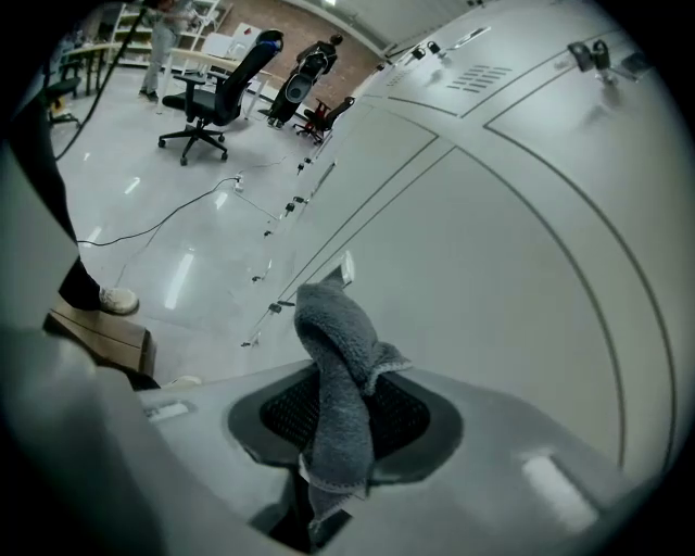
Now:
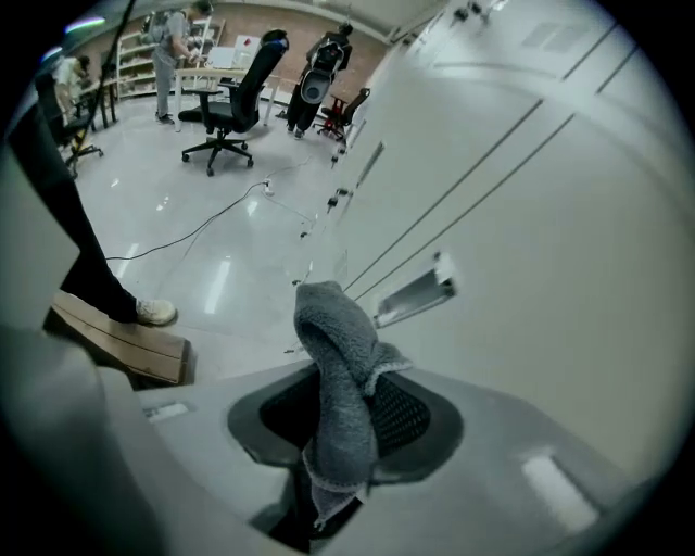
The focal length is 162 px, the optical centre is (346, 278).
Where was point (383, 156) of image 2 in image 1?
[333, 173]
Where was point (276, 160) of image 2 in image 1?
[250, 156]
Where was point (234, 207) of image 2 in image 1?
[202, 200]
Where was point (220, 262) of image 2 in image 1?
[184, 254]
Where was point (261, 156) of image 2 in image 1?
[236, 151]
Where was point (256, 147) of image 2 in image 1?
[233, 140]
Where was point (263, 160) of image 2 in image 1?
[237, 155]
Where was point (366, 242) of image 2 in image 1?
[309, 244]
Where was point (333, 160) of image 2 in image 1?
[300, 167]
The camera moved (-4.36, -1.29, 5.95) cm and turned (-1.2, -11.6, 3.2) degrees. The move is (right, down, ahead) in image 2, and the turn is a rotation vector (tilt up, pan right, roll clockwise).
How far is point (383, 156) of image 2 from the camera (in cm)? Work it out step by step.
Same point in image 1: (333, 173)
Lens distortion: too large to triangulate
Estimated depth ≈ 24.7 cm
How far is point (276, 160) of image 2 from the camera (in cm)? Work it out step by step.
Same point in image 1: (250, 156)
Lens distortion: too large to triangulate
Estimated depth ≈ 139.5 cm
